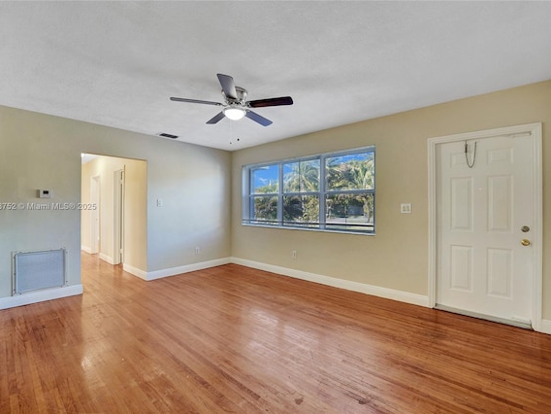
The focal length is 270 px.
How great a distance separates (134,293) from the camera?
3969mm

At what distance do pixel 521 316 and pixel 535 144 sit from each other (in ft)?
5.82

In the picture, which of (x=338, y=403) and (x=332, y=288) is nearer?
(x=338, y=403)

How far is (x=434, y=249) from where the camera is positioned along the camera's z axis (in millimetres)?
3243

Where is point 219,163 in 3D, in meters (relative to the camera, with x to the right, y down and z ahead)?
(-1.19, -0.92, 5.79)

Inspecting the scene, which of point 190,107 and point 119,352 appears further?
point 190,107

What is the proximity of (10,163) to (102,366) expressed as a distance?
116 inches

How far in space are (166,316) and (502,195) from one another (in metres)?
3.97

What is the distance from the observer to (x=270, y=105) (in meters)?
2.54

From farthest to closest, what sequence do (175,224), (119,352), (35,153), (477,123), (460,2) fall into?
(175,224) > (35,153) > (477,123) > (119,352) > (460,2)

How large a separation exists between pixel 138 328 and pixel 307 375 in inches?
72.1

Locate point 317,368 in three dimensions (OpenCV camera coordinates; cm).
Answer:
(33, 127, 211)

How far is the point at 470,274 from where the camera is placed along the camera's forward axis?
3055 millimetres

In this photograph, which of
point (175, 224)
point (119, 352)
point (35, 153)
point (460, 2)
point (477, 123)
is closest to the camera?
point (460, 2)

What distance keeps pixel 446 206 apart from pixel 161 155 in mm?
4517

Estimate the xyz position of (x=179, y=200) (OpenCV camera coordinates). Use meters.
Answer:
(-1.80, -0.12, 5.15)

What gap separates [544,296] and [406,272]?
4.19 ft

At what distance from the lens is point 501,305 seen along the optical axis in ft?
9.43

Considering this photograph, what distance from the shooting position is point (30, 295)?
359 cm

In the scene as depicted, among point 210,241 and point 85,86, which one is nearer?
point 85,86

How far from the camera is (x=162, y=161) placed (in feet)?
16.0

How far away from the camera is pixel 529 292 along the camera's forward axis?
271cm

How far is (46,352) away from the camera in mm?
2391
